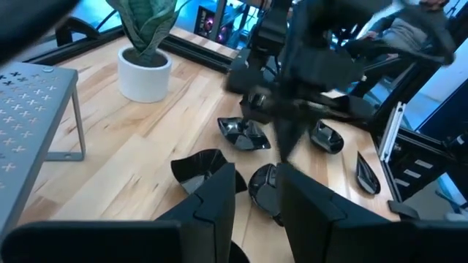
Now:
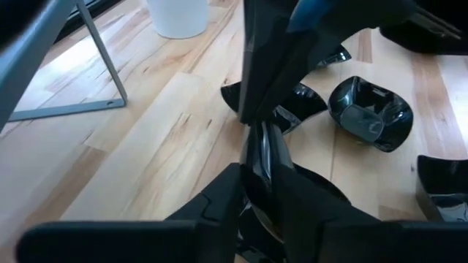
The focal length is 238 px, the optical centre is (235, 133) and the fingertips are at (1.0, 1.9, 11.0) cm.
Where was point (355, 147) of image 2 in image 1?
[262, 220]
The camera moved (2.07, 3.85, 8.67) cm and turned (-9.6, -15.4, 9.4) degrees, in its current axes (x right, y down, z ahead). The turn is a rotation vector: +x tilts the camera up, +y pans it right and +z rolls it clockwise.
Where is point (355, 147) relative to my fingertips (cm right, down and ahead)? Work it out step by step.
Match in image 1: (262, 220)
Lens distortion: small
Without the rotation = (262, 220) rotated by (9.6, 15.4, -9.4) degrees = (339, 171)
Parallax in y = 171 − 147 = 24 px
Pixels from centre = 171 − 133 = 38 px
Depth = (focal length × move down − pixels from centre × move ahead) / parallax = (238 × 3.85 − 38 × 8.67) / 24 = (916.3 − 329.46) / 24 = 586.84 / 24 = 24.5 cm
Right of the camera = (x − centre x) × depth / focal length = (355 − 235) × 24.5 / 238 = 12.4 cm
Down from the camera = (y − centre y) × depth / focal length = (147 − 133) × 24.5 / 238 = 1.4 cm
Offset = (right, down, depth) − fingertips = (12.4, 1.4, 24.5) − (1.0, 1.9, 11.0) = (11.4, -0.5, 13.5) cm
Between the fingers? no
